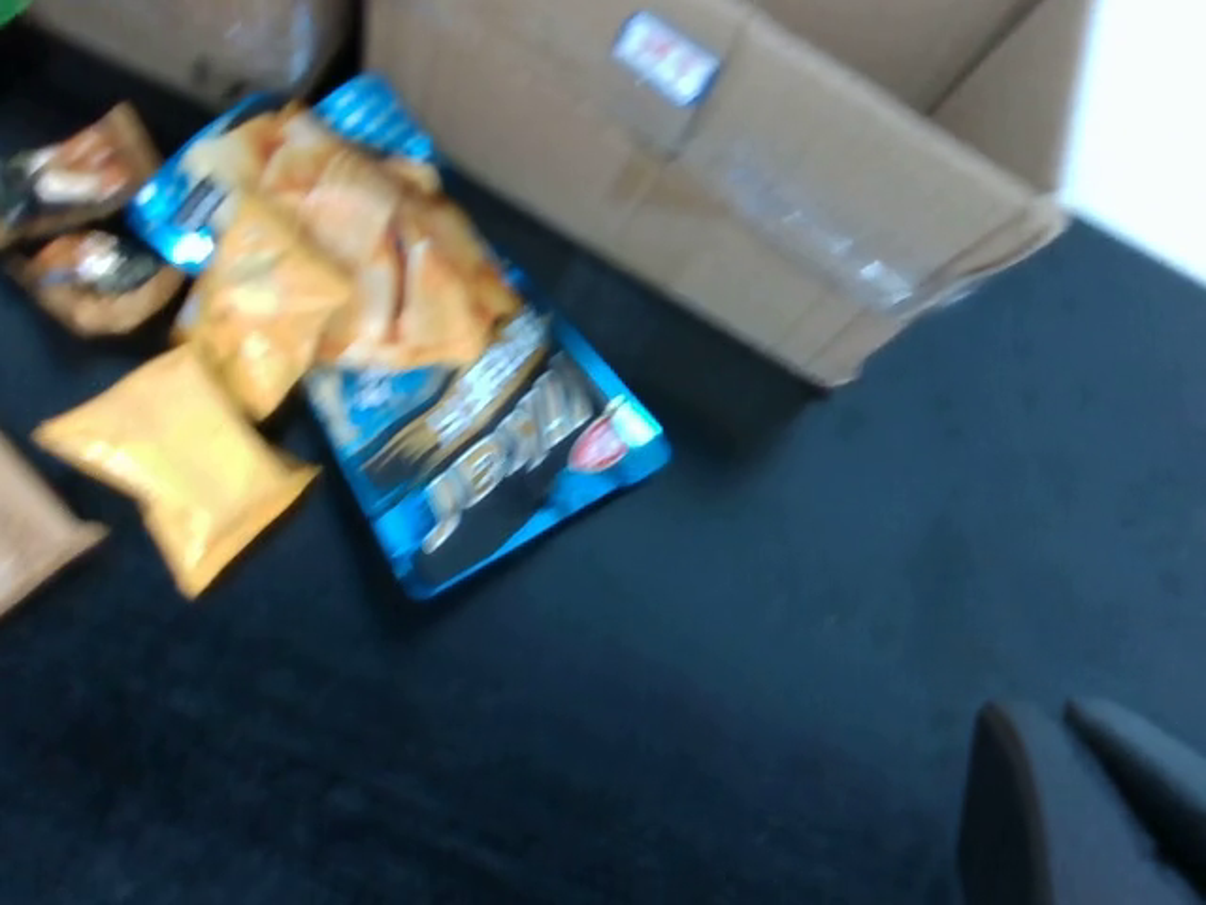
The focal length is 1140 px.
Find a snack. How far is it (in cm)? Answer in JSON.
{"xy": [161, 434], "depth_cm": 46.7}
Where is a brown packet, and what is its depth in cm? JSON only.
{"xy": [72, 183], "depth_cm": 50.0}
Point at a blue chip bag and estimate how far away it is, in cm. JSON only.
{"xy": [466, 457], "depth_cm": 48.0}
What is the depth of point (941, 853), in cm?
53.6
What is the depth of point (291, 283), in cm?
46.7
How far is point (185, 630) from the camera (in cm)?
47.0
